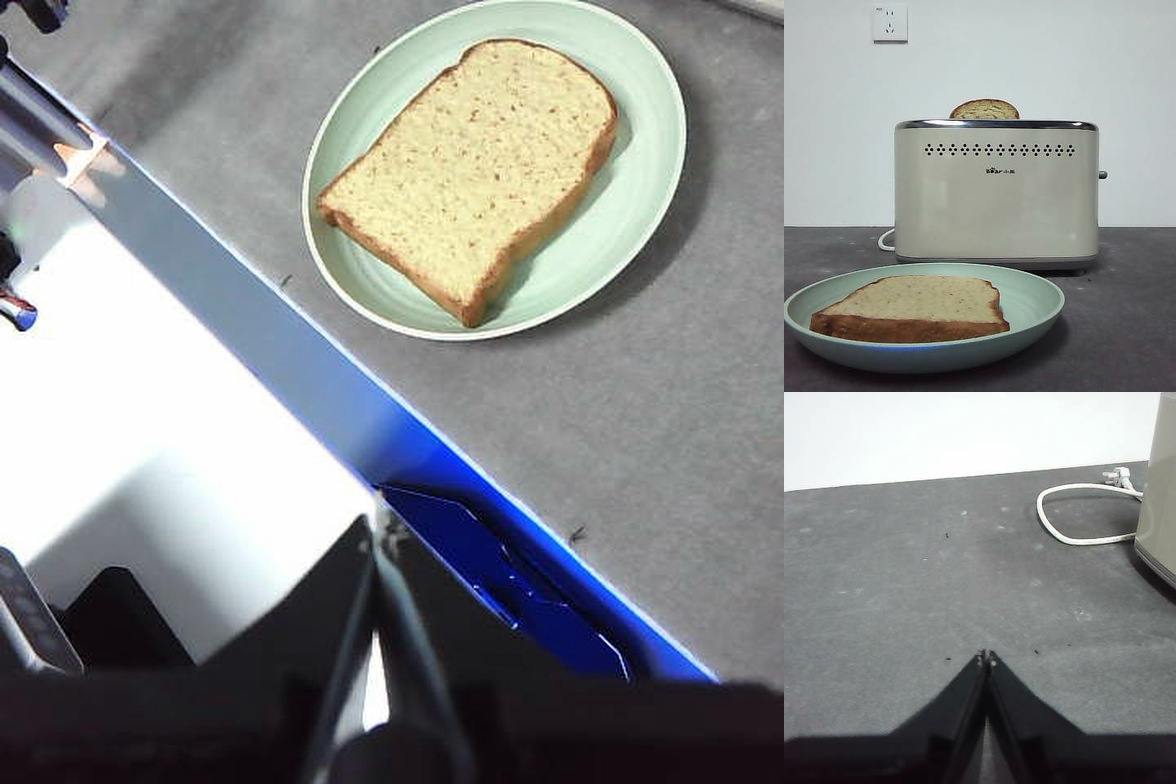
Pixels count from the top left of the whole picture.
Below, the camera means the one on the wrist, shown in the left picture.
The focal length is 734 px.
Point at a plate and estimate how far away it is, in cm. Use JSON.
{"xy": [644, 213], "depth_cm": 35.7}
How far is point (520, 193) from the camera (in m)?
0.37
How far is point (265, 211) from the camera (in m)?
0.46
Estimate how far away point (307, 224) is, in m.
0.41
